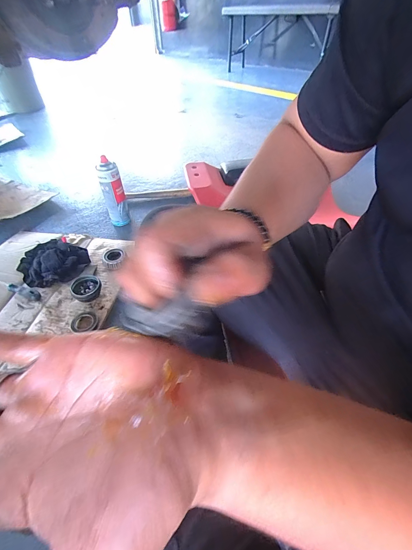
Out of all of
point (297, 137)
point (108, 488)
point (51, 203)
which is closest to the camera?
point (108, 488)

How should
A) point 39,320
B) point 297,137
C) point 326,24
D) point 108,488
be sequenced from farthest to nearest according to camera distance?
point 326,24, point 39,320, point 297,137, point 108,488

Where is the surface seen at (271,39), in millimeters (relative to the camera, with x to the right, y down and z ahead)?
(525, -1921, 2203)

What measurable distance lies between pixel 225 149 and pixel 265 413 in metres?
1.314

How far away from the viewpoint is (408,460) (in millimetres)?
158

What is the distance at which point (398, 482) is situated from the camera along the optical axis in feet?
0.474

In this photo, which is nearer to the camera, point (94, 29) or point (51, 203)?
point (94, 29)

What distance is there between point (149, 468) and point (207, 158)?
1.284 meters

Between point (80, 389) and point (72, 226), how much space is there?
90.4 centimetres

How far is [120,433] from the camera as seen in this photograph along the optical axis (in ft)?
0.370

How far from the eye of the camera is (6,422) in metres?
0.128

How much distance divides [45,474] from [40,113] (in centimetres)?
229.2

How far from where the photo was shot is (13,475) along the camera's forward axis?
4.71 inches

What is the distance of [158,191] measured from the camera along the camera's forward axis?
1017 millimetres

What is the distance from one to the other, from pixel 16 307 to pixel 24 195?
0.585m

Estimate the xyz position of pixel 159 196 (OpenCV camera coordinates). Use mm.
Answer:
(-176, -292, 993)

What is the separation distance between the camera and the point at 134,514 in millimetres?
100

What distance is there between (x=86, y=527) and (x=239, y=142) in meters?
1.435

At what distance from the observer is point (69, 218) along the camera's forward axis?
0.928 m

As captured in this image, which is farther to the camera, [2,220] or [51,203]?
[51,203]

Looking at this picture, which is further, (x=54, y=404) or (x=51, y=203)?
(x=51, y=203)

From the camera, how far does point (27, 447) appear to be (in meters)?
0.124

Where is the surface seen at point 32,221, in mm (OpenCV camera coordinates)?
(-605, -187, 914)
